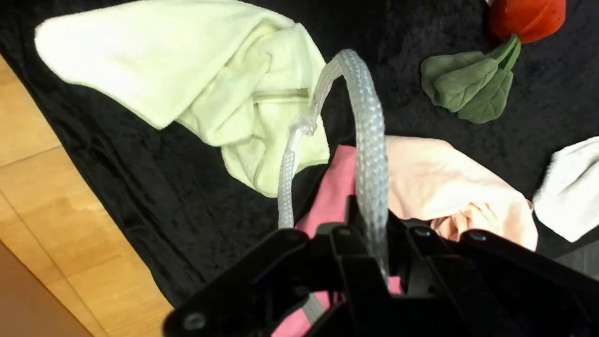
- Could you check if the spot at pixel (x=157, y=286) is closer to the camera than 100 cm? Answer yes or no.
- yes
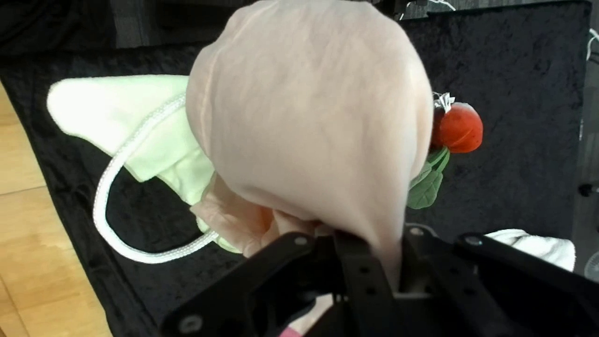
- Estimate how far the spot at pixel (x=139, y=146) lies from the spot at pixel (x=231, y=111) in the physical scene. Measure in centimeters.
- about 33.3 cm
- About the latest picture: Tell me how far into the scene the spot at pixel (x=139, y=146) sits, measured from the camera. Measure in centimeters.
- about 42.6 cm
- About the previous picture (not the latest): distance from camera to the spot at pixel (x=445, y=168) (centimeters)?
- about 44.9 cm
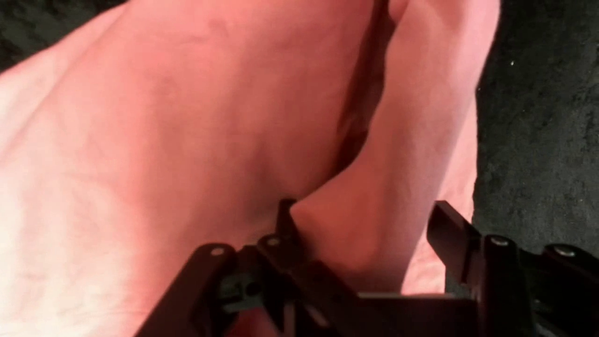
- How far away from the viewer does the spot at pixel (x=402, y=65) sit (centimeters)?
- about 11.4 cm
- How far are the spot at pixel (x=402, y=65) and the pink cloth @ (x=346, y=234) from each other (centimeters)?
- about 6.1 cm
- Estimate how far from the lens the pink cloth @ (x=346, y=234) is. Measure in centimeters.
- about 12.3 cm
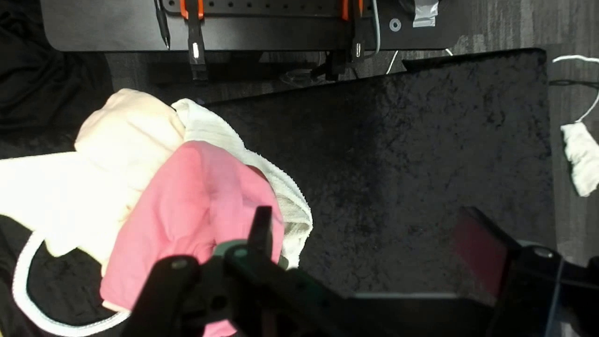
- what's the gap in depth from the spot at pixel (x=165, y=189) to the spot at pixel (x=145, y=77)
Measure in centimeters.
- about 88.1 cm
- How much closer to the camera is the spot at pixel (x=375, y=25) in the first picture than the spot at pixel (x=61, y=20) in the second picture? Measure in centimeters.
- 68.9 cm
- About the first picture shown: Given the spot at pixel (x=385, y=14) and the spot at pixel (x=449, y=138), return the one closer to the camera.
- the spot at pixel (x=385, y=14)
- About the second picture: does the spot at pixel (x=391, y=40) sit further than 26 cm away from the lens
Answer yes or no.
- no
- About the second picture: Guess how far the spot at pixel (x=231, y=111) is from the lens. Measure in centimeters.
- about 14.2 cm
